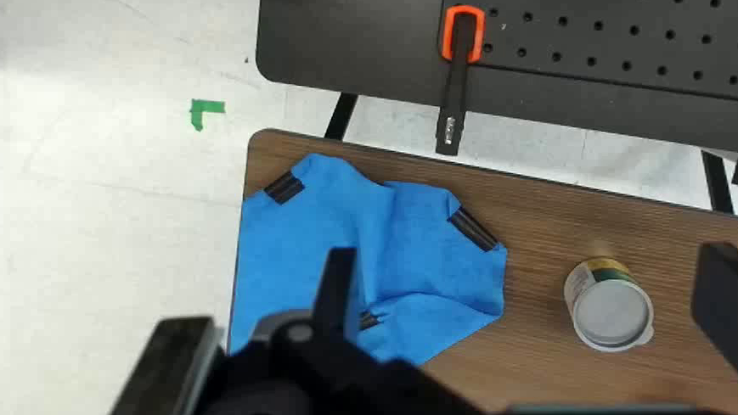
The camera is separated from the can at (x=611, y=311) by 19.1 in.
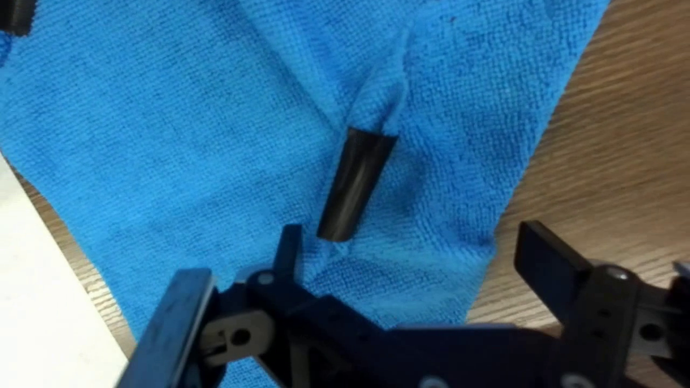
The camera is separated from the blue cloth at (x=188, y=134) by 6.4 in.
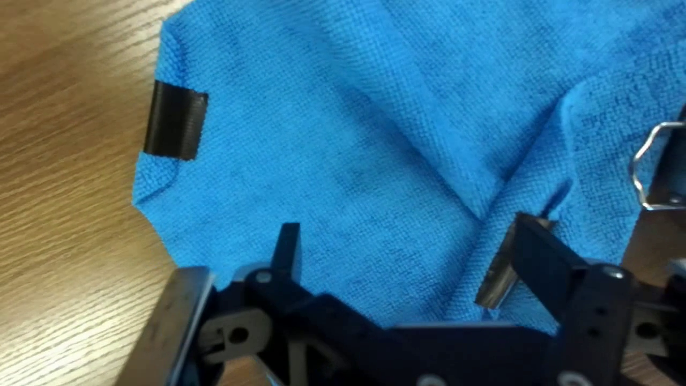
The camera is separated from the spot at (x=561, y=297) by 5.1 in.
